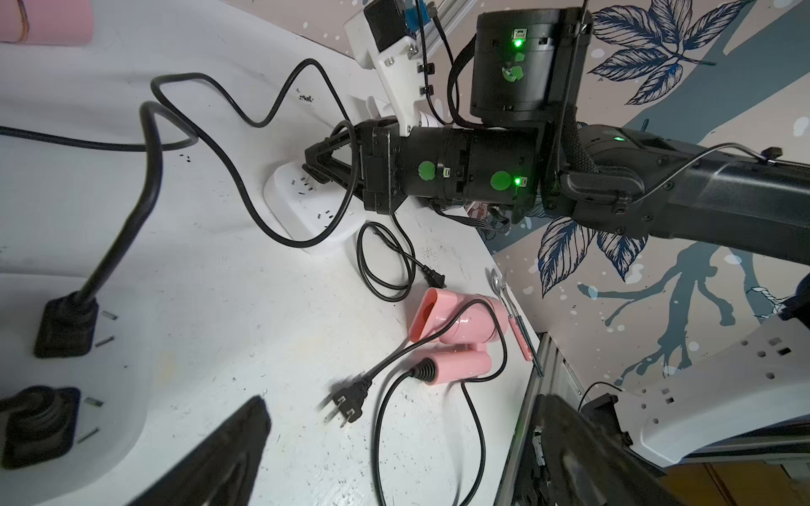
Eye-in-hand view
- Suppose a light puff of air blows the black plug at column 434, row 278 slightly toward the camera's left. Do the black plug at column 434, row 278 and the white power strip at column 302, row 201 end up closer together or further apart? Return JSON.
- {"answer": "closer together"}
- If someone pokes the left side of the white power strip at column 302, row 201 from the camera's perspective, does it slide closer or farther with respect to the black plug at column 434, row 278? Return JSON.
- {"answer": "closer"}
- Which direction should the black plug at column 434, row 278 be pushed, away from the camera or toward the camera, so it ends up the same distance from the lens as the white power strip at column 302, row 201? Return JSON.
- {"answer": "toward the camera"}
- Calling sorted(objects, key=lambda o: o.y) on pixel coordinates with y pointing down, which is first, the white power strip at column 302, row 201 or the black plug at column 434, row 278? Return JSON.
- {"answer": "the white power strip"}
